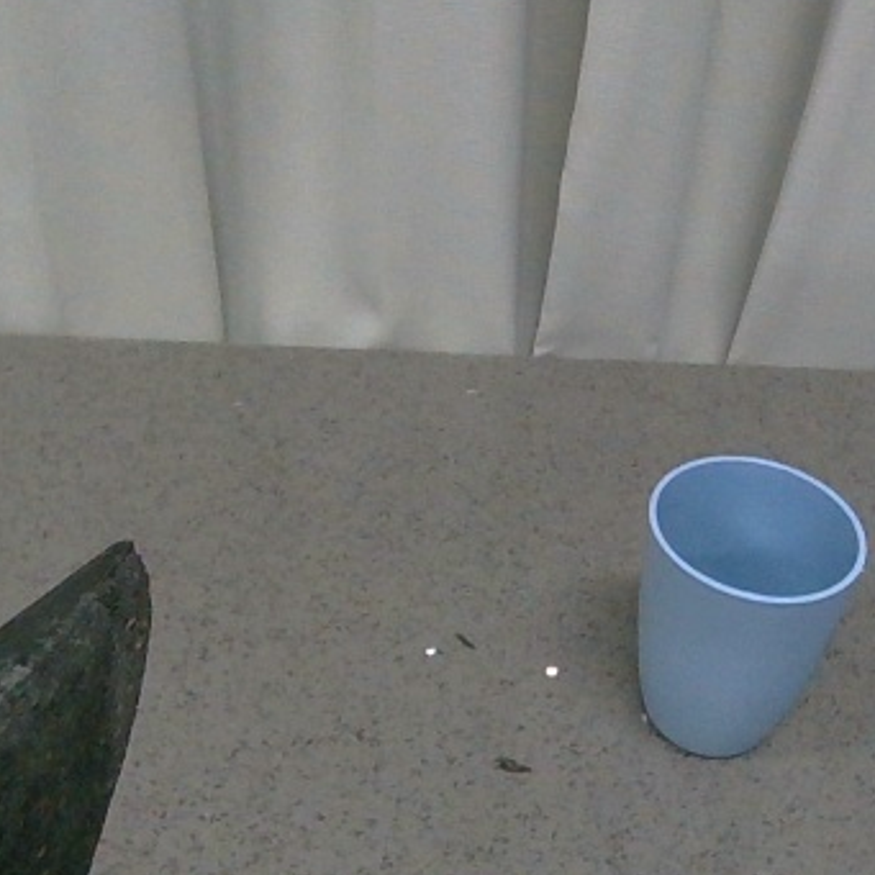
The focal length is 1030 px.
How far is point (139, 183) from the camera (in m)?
0.59
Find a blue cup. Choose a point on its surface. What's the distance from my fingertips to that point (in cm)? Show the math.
Where the fingertips would meet: at (578, 578), depth ≈ 10.2 cm
Blue cup: at (758, 550), depth ≈ 42.2 cm
Ahead = object depth - fingertip depth = 42.2 - 10.2 = 32.0 cm
Right of the fingertips ≈ 10.7 cm
Down from the fingertips ≈ 4.7 cm
Straight-line distance = √(ahead² + right² + down²) = √(32.0² + 10.7² + 4.7²) = 34.1 cm
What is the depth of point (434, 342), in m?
0.65
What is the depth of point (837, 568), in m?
0.38
